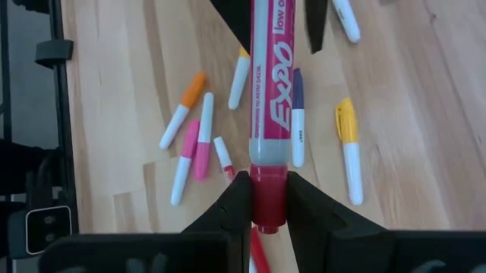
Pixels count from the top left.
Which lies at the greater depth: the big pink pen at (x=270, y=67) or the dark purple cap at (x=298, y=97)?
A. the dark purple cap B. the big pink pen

A

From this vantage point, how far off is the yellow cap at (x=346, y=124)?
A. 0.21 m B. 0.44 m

A

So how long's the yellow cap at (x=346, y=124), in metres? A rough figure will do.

0.04 m

